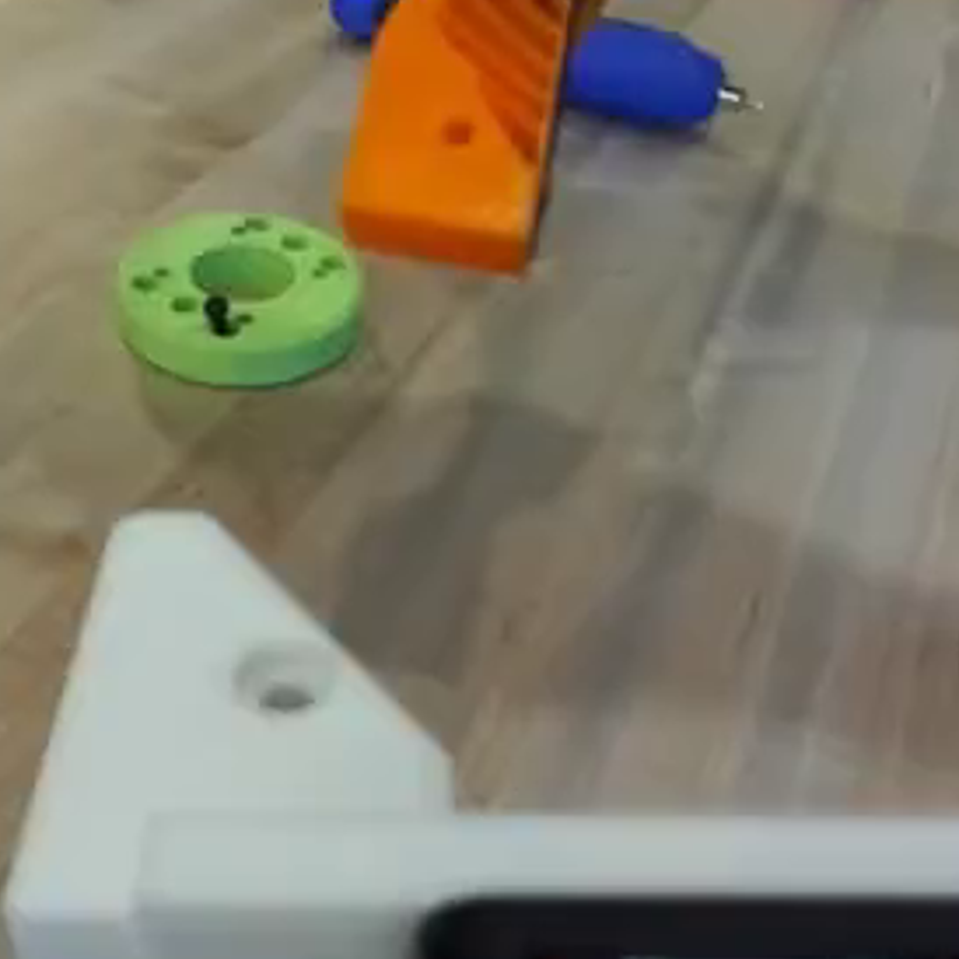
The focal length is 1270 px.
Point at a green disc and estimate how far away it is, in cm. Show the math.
Pixel: (239, 281)
Edges: (117, 301), (358, 301)
Size in pixels = 358 - 117 = 241 px
Physical size: about 8.5 cm
Distance = focal length * physical size / size in pixels = 1270 * 8.5 / 241 = 44.8 cm
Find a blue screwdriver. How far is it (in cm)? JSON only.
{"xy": [645, 78], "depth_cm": 60.9}
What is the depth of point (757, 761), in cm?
34.4
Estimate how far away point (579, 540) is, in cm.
40.2
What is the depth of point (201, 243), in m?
0.476
